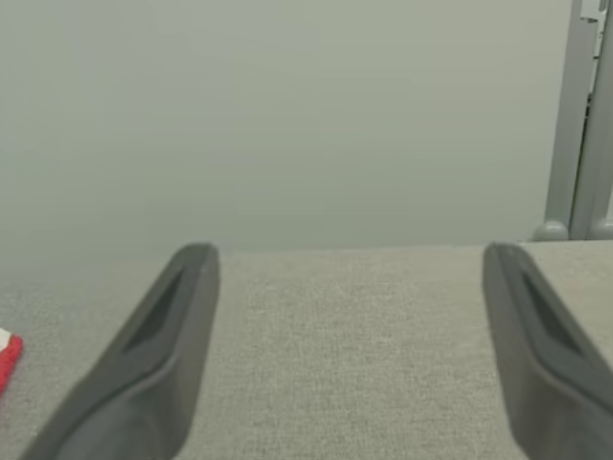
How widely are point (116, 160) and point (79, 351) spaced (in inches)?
15.82

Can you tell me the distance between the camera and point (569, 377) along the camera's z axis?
81 millimetres

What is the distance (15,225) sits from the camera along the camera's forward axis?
0.756 m

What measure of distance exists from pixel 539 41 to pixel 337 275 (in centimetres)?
39.5

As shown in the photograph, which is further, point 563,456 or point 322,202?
point 322,202

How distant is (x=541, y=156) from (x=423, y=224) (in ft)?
0.485

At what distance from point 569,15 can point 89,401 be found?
686 mm

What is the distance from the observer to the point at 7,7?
649mm

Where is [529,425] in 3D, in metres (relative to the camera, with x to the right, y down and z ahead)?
(0.029, 0.026, 0.086)

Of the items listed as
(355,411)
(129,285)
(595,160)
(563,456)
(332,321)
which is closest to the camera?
(563,456)

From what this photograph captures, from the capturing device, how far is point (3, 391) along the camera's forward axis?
0.331 meters

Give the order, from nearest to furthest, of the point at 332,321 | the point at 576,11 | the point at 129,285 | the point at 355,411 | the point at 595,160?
the point at 355,411 < the point at 332,321 < the point at 129,285 < the point at 576,11 < the point at 595,160

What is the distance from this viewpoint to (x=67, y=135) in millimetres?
709

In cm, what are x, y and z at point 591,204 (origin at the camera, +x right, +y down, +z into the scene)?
(32.4, -3.0, 74.6)

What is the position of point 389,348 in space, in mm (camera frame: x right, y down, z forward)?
(43, 61, 340)

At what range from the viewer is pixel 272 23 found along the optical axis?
65.7 centimetres

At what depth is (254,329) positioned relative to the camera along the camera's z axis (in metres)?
0.363

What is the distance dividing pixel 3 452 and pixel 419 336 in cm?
20.4

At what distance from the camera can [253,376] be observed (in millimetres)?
326

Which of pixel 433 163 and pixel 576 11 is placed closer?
pixel 576 11

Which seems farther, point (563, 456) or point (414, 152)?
point (414, 152)

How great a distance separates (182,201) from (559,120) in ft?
1.372

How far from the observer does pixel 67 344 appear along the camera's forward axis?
1.191 ft
